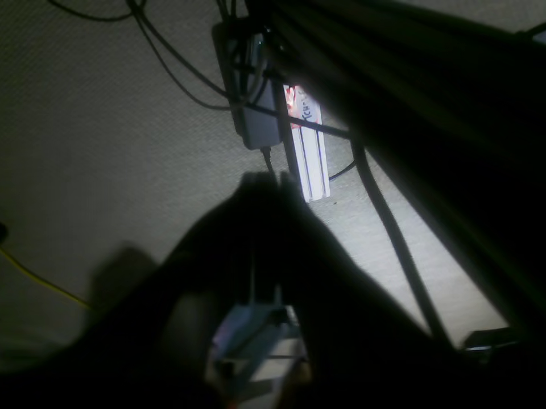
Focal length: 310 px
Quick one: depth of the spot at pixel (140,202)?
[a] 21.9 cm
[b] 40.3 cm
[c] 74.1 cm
c
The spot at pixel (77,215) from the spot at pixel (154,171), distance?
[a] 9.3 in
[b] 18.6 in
a
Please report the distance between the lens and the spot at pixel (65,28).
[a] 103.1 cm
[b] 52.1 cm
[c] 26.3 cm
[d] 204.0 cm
b
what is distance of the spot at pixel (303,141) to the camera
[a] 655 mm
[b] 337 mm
a
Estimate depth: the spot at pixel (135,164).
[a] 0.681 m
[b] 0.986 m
a
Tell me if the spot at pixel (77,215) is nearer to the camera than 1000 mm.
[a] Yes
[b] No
a
